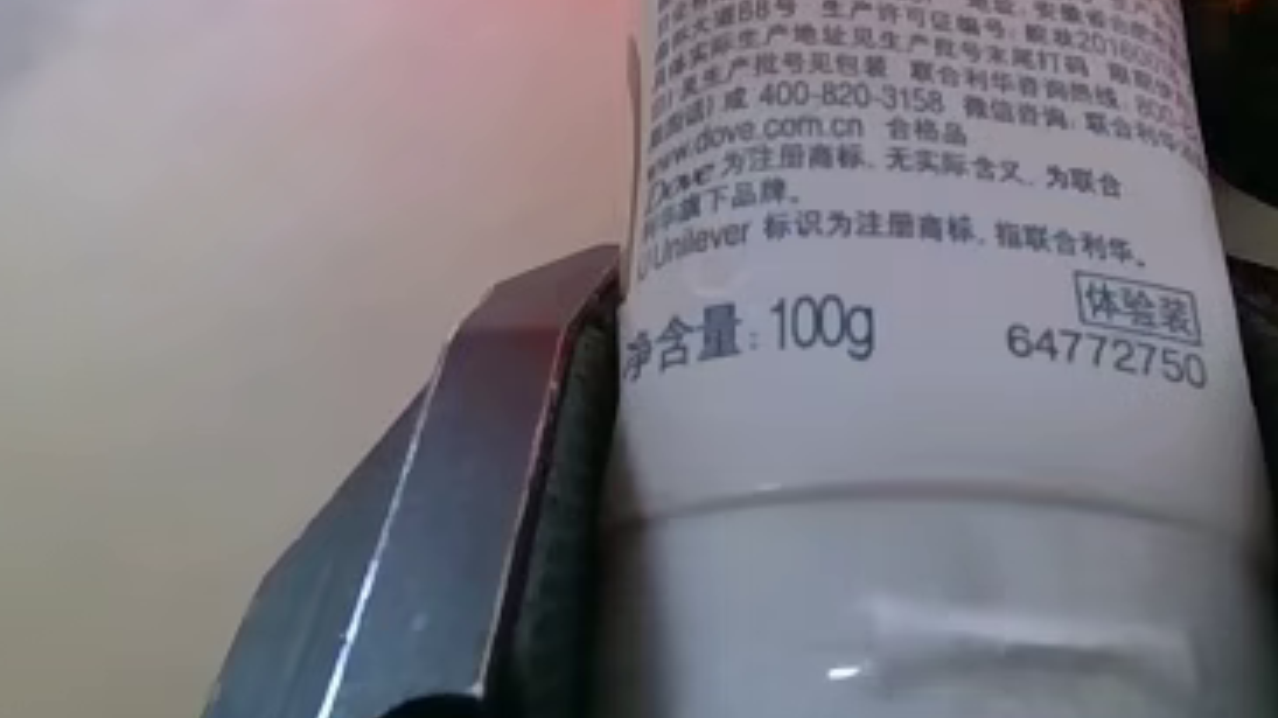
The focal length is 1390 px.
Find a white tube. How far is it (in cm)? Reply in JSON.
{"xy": [940, 607], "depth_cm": 6.5}
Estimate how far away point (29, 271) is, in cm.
13.1
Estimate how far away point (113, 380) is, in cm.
12.3
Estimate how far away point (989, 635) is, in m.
0.07
